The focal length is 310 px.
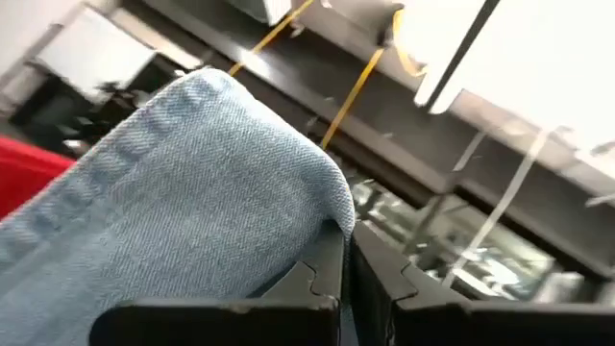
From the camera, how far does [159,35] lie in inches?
117.60

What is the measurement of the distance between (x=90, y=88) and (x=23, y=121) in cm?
79.3

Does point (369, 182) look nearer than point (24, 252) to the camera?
No

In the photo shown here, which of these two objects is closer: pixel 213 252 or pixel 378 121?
pixel 213 252

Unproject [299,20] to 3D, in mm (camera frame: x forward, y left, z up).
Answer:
(3048, 108, 1534)

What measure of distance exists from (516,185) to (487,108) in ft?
2.579

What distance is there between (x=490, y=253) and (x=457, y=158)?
929 mm

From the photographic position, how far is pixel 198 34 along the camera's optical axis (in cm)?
298.2

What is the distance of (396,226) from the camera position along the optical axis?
2.883 m

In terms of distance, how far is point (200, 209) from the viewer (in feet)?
0.327

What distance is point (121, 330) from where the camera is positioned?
3.7cm

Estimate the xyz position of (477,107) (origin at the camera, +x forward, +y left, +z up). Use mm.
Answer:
(2726, -1471, 612)

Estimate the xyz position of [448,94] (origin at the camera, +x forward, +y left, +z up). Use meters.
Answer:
(1.736, -0.774, 0.459)

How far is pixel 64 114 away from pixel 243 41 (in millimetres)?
1817

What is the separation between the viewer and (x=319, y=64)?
299.3 centimetres

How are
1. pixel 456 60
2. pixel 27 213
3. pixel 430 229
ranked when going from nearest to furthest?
1. pixel 27 213
2. pixel 456 60
3. pixel 430 229

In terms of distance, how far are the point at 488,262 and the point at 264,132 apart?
10.847 ft

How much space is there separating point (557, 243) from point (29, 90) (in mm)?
5067

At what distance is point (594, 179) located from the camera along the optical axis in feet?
8.496

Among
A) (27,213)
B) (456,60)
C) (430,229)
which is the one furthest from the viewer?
(430,229)

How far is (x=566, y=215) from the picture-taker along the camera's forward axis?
2783mm

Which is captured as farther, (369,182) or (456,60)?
(369,182)

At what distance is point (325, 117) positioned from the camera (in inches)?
114.11
